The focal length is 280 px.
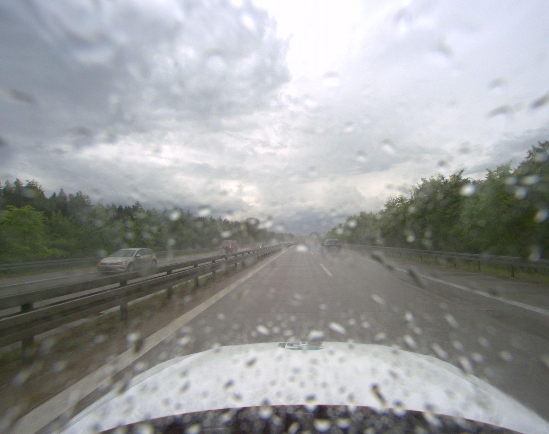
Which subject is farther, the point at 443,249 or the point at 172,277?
the point at 443,249

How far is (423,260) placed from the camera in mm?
17287

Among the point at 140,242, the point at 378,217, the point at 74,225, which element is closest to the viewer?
the point at 74,225

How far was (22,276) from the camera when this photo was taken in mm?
16656

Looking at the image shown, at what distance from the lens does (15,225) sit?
2059cm

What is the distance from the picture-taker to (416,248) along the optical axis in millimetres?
26846

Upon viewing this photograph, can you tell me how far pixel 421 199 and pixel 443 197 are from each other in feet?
7.94

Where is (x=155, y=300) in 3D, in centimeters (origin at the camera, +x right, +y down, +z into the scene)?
(-330, 233, 788)

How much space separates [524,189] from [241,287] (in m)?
14.2

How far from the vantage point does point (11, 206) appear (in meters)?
20.5

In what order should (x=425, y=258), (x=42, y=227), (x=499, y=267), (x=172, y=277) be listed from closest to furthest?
(x=172, y=277) → (x=499, y=267) → (x=425, y=258) → (x=42, y=227)

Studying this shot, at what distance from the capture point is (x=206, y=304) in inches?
260

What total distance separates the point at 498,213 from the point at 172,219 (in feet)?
128

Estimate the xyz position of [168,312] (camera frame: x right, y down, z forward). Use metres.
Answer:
(-2.27, 2.05, 6.07)

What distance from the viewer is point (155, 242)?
38281mm

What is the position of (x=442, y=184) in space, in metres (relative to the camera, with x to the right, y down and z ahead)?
(13.14, -2.45, 20.65)

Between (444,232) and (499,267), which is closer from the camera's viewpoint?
(499,267)

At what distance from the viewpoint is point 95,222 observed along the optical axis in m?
28.3

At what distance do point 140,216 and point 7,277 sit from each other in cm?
1988

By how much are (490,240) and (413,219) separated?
8309 mm

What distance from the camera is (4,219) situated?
20.6 metres

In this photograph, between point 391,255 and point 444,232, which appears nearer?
point 444,232

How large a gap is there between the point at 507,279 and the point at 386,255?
1473cm
